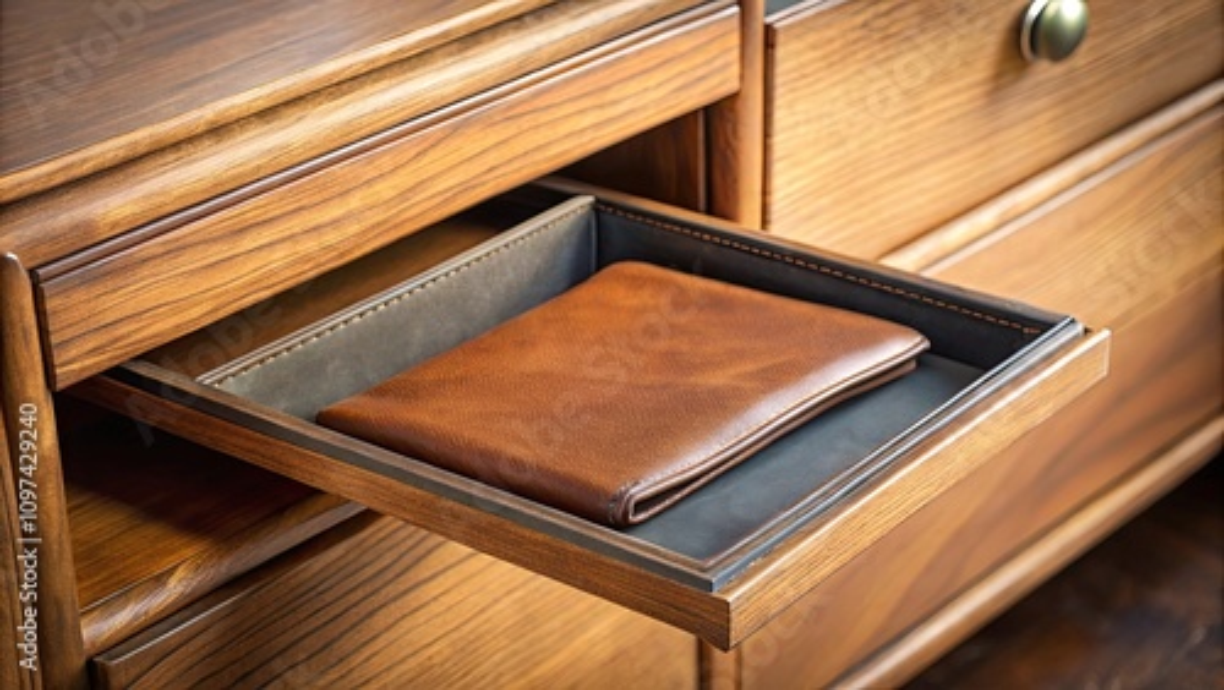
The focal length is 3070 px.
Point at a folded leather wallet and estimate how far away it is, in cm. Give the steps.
Position in the image: (627, 390)
Edges: (324, 424), (926, 341)
Size in the image = sqrt((926 - 324)^2 + (424 - 341)^2) = 608 px
Physical size: about 18.0 cm
Depth = focal length * physical size / size in the image = 3070 * 18.0 / 608 = 90.9 cm
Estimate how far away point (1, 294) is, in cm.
81.4
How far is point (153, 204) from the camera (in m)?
0.845
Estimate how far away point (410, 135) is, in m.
0.917
